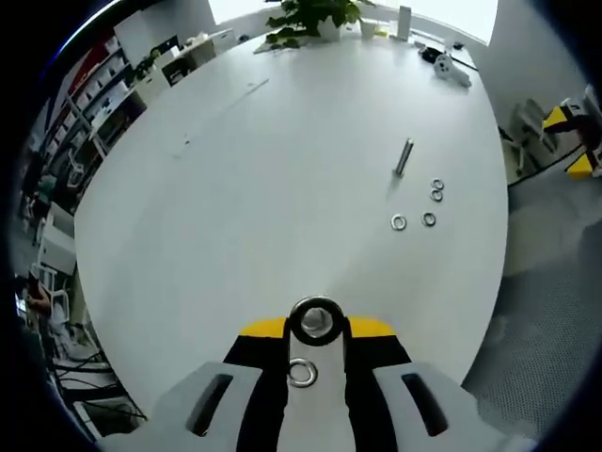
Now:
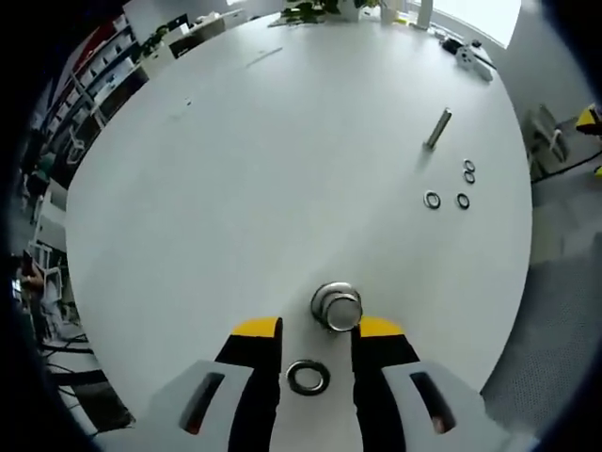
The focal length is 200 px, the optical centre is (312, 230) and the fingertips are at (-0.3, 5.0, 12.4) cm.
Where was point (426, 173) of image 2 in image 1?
[394, 199]
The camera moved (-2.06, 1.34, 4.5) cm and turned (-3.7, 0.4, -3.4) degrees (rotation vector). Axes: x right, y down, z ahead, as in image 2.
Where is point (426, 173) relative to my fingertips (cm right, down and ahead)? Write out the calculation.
In image 1: (394, 199)
Lens distortion: too large to triangulate
Depth ≈ 18.5 cm
Right of the camera ≈ 12.4 cm
Down from the camera ≈ -6.2 cm
Offset = (right, down, depth) - fingertips = (12.4, -6.2, 18.5) - (-0.3, 5.0, 12.4) = (12.7, -11.2, 6.1) cm
Would the fingertips close on that exact spot? no
